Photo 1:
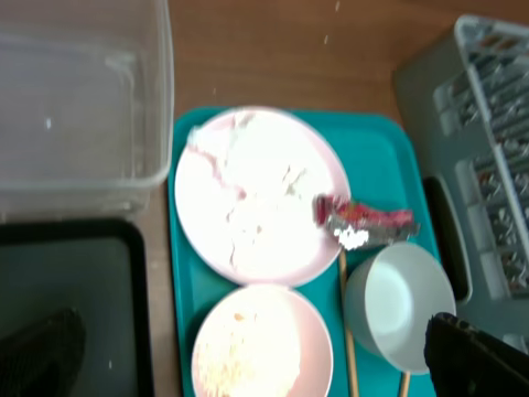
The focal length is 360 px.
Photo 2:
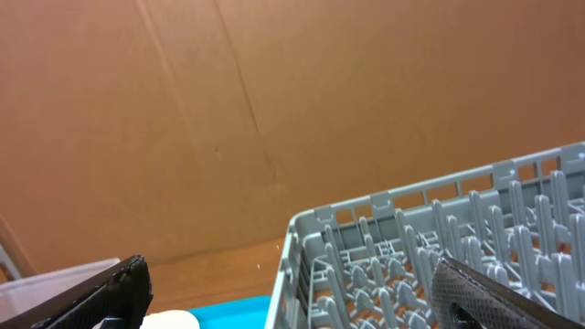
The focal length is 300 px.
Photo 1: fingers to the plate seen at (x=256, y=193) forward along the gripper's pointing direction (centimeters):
26.1
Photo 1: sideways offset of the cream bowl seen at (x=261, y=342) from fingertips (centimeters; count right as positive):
+0.5
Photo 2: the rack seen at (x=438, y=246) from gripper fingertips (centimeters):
42.0
